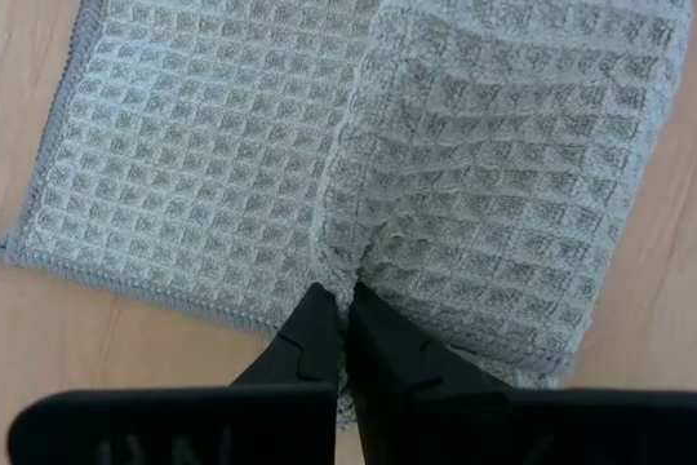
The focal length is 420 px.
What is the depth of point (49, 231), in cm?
13.1
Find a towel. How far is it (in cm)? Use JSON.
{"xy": [399, 169], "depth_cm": 10.7}
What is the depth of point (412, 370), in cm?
6.2
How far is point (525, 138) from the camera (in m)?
0.107
